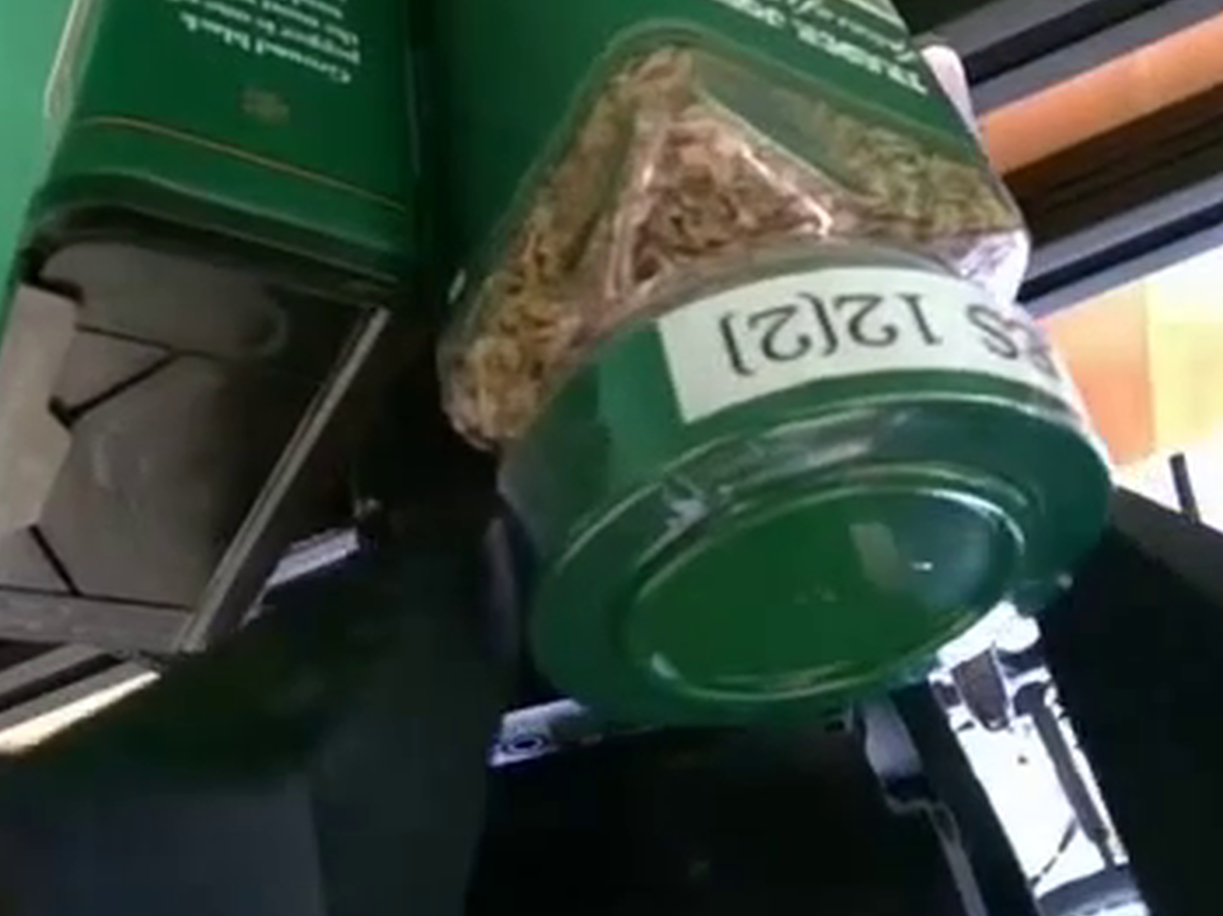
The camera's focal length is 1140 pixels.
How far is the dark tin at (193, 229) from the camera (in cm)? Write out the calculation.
Actual size ≈ 3.1 cm
Edge pixels: (37, 190), (409, 283)
Size in the image = sqrt((409 - 37)^2 + (283 - 190)^2) = 383 px
Depth = focal length * actual size / size in the image = 1140 * 3.1 / 383 = 9.2 cm
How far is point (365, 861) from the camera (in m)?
0.067
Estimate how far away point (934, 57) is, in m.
0.180
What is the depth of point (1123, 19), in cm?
18.6
